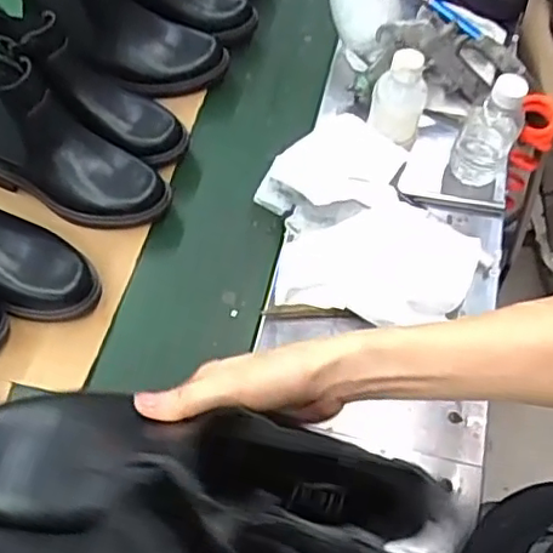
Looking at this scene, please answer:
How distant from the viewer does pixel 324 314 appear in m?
0.693

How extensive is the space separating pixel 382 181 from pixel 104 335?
333 millimetres

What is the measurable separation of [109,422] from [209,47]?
62.5 centimetres

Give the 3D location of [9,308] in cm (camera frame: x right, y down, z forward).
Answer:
(-26.9, 3.3, 70.3)

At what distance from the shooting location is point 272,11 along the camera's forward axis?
3.410 feet

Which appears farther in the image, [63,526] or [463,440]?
[463,440]

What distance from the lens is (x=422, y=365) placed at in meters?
0.418

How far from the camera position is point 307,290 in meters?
0.675

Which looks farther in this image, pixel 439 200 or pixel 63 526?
pixel 439 200

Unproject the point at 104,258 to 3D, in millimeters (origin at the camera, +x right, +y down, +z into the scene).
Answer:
(-185, -18, 757)

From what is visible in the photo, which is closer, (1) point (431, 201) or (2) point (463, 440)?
(2) point (463, 440)

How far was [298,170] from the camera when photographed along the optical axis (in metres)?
0.744

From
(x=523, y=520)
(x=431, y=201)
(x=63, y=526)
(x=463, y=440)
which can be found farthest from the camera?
(x=431, y=201)

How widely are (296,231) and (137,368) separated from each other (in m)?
0.257

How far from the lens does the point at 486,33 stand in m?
0.925

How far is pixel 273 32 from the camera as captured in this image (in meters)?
1.016

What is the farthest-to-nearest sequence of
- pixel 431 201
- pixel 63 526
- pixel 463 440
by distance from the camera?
pixel 431 201 → pixel 463 440 → pixel 63 526

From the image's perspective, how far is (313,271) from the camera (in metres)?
0.681

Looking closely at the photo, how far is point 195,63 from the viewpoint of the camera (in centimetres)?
90.8

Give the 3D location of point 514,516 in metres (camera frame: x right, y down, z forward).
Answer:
(0.161, 0.162, 0.469)

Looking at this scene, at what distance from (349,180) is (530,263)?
75.8cm

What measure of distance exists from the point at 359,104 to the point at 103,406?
1.899 ft

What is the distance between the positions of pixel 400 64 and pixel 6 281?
17.90 inches
